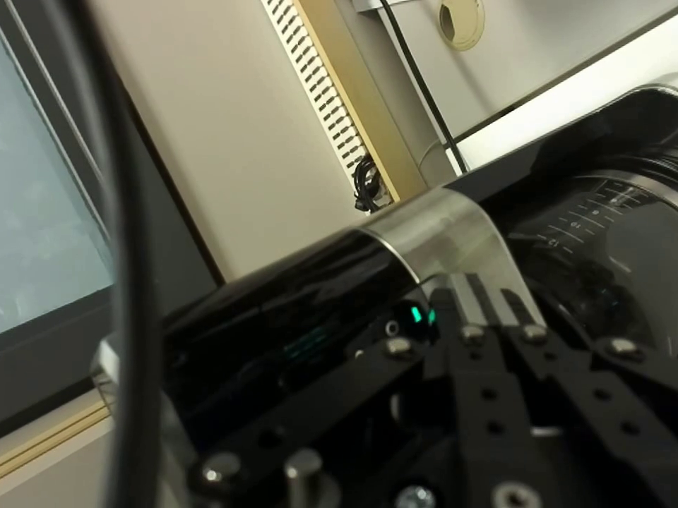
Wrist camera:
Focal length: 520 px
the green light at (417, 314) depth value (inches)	6.7
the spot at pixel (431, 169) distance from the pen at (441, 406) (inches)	no pen in this image
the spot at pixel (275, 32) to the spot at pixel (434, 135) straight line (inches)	9.6
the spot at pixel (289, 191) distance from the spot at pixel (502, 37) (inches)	11.9
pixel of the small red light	not in the image
